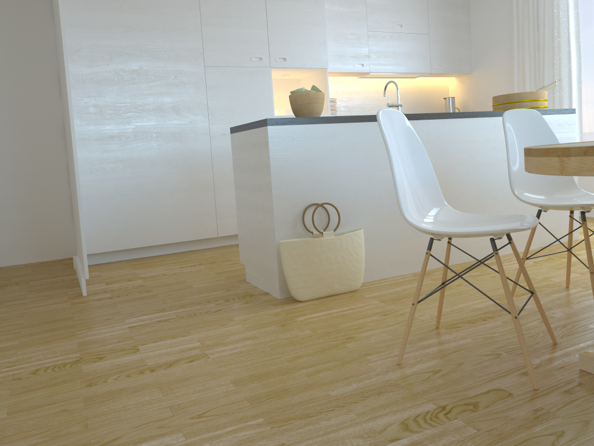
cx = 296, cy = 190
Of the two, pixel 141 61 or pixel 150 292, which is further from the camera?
pixel 141 61

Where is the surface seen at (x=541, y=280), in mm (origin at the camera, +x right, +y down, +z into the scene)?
(1302, 477, 2734)

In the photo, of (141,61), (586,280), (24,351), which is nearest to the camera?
(24,351)

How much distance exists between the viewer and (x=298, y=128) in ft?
8.94

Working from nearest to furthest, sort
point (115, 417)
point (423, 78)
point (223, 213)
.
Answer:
point (115, 417) < point (223, 213) < point (423, 78)

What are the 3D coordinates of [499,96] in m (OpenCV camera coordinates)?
(1.48, -0.68, 3.74)

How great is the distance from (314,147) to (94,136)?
6.72 feet

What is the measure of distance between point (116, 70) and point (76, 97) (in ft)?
1.21

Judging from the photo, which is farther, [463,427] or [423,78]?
[423,78]

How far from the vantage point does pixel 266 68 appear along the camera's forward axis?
4.57 metres

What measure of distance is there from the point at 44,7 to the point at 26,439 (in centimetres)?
389

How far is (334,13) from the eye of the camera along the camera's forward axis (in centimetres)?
508

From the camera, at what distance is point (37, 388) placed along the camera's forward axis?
5.90 feet

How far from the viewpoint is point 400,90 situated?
593cm

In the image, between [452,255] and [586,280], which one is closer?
[586,280]

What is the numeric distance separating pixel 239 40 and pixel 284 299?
260cm

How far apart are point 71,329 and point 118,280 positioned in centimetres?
100

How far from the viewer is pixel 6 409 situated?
165 centimetres

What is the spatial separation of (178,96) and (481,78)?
3448 mm

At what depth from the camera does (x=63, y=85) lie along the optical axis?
3.39m

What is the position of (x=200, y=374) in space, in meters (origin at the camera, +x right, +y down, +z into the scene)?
(-0.34, 0.65, 1.82)

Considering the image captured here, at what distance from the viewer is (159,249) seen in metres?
4.29

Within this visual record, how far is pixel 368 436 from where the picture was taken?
1352 millimetres
